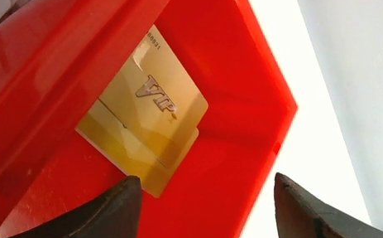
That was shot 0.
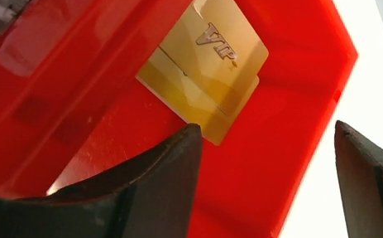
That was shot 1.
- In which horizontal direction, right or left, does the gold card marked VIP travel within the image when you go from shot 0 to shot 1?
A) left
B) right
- B
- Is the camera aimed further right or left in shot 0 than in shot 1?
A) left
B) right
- B
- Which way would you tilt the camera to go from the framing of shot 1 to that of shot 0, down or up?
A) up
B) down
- A
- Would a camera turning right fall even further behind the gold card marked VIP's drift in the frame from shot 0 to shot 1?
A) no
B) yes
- A
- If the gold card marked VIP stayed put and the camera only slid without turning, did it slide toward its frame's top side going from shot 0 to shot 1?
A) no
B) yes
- A
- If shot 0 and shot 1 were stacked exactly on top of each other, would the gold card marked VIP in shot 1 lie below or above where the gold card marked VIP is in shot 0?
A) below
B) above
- B
